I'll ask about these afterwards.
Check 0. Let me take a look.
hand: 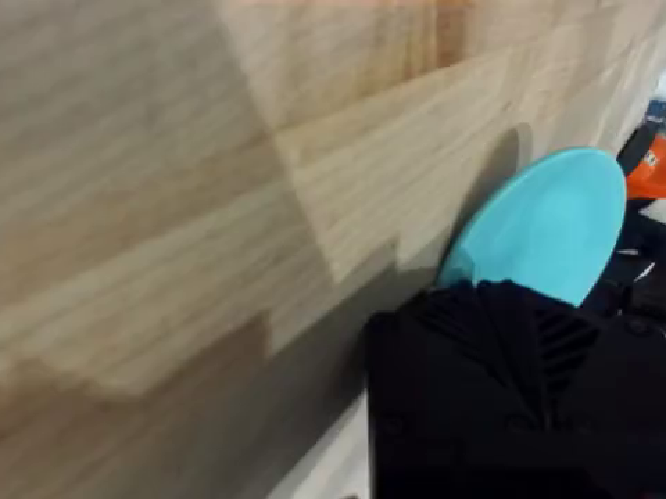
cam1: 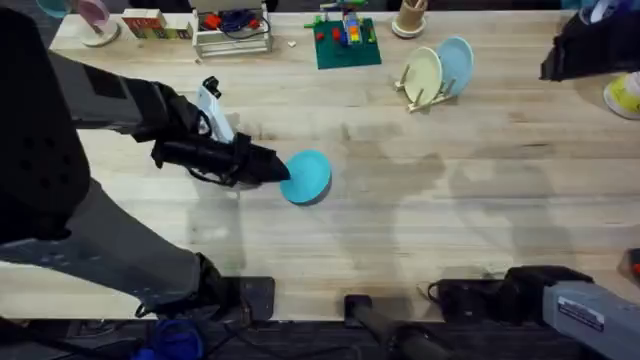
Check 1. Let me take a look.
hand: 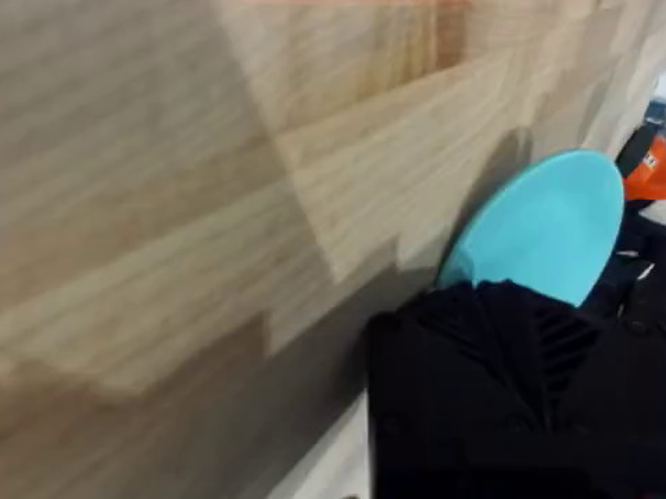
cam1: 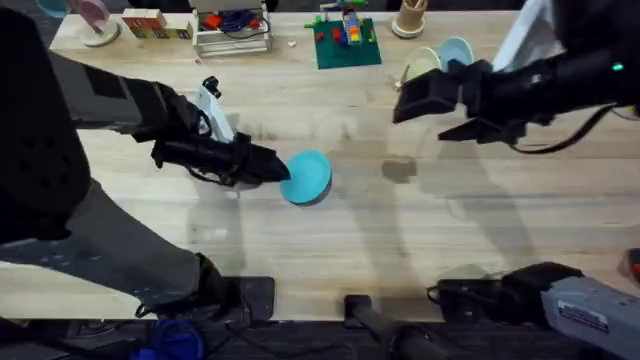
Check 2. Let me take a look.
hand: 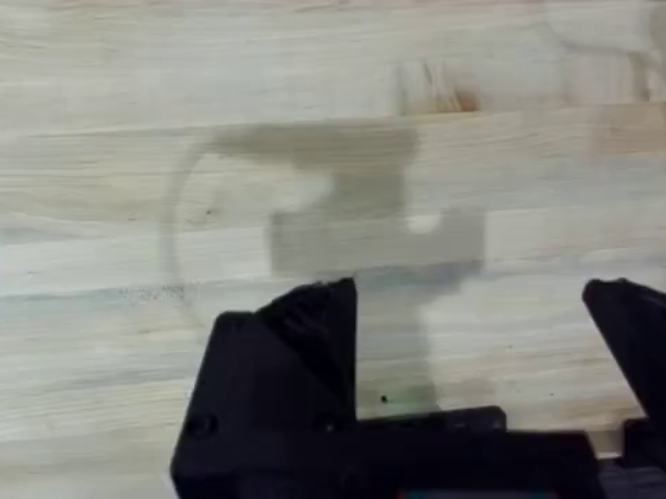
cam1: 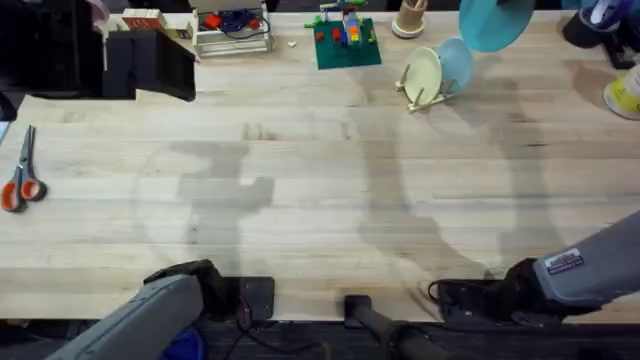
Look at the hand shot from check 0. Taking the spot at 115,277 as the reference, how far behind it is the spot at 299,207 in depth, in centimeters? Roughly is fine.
3 centimetres
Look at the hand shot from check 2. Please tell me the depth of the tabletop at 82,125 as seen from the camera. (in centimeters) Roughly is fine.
45 centimetres
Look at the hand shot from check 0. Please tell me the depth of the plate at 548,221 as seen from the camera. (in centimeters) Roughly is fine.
20 centimetres
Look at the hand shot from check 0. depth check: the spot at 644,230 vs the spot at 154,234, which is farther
the spot at 644,230
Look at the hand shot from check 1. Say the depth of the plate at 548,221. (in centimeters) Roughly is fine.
20 centimetres
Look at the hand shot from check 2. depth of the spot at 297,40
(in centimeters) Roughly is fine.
45 centimetres
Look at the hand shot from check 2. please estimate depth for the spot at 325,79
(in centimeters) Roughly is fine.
45 centimetres
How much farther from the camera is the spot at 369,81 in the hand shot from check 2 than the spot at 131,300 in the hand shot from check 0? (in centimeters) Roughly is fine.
38 centimetres
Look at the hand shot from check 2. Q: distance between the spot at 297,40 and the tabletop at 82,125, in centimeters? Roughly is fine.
20 centimetres
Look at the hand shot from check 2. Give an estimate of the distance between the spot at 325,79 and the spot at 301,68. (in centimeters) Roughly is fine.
2 centimetres
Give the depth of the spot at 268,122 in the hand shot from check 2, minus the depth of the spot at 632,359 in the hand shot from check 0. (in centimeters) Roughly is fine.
31 centimetres
